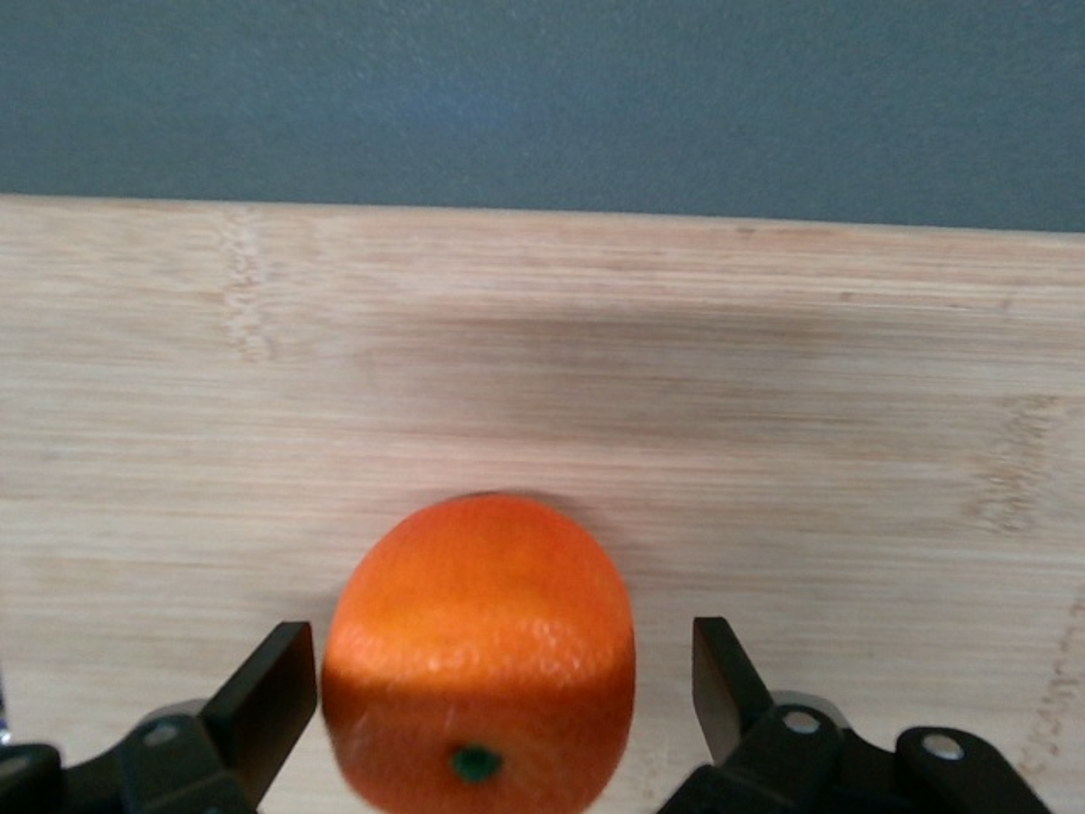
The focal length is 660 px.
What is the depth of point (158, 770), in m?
0.096
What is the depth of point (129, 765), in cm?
9.8
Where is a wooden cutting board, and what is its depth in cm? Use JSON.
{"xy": [811, 428], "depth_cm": 15.4}
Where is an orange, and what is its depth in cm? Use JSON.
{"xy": [477, 677], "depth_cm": 11.9}
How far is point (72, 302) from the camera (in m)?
0.150
